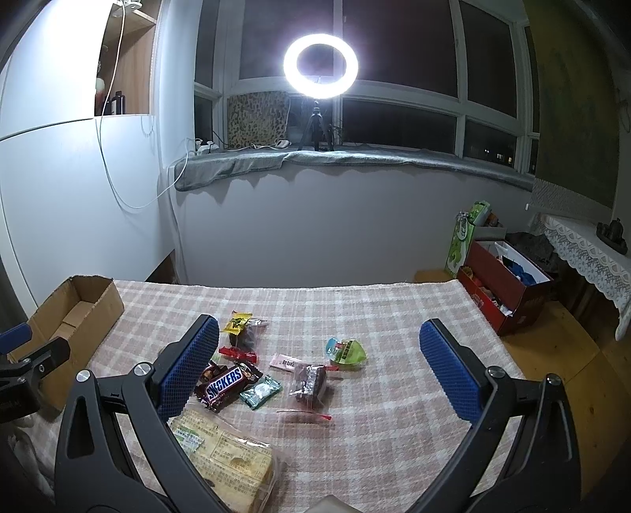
<question>So how far is the red box @ (508, 284) from pixel (419, 279)? A rough figure will do. Spell it out.</question>
<answer>Three hundred ninety-four millimetres</answer>
<question>How far from the camera would you say the yellow packet @ (237, 322) is? A rough figure will do. Spell it out.</question>
<answer>Two hundred ninety-two millimetres</answer>
<question>How far does the red box @ (508, 284) lie from the point of view of this shot? A rough figure will do. Spell it out.</question>
<answer>Five hundred fifty-three millimetres</answer>
<question>Range to pixel (419, 279)? A rough figure will do. Spell it out.</question>
<answer>Nine hundred eleven millimetres</answer>
<question>distance from camera to pixel (148, 120)? A rough figure will do. Spell it out.</question>
<answer>Five hundred seventy-two millimetres</answer>
<question>If I drew a straight line from pixel (127, 148) to the yellow packet @ (237, 322), how long would it be? A rough figure will do. Spell it out.</question>
<answer>Six hundred twenty-six millimetres</answer>
<question>If you stretched a string from pixel (228, 276) straight to pixel (247, 269), how long would it be? A rough figure will do. Spell it out.</question>
<answer>Eighty-nine millimetres</answer>
